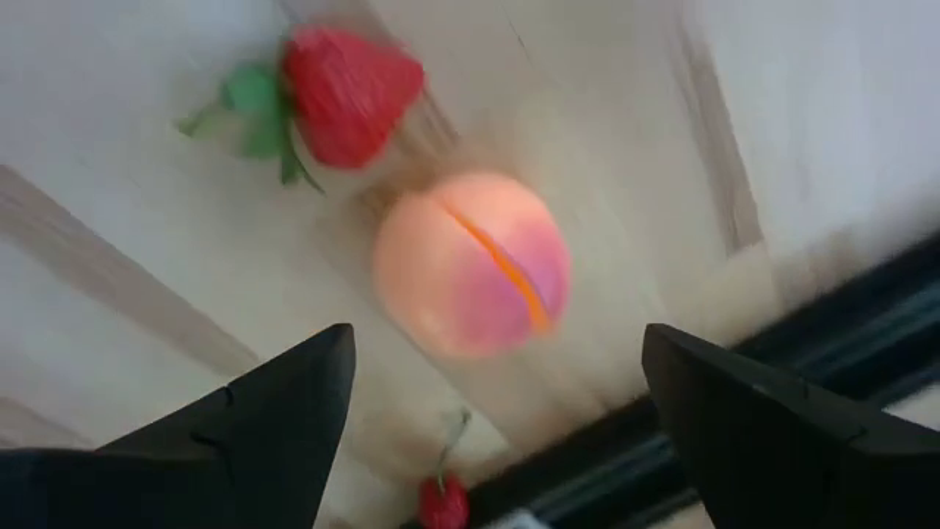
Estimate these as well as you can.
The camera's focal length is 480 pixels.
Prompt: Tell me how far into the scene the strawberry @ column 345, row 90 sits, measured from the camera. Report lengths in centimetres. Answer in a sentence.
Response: It's 10.3 centimetres away.

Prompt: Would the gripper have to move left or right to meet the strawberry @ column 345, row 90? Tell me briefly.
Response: Left for the strawberry @ column 345, row 90.

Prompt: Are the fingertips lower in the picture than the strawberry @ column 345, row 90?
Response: Yes.

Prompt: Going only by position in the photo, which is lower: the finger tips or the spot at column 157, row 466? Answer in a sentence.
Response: The spot at column 157, row 466 is lower in the photo.

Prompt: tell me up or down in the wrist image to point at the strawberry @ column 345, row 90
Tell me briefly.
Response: Up, in the image.

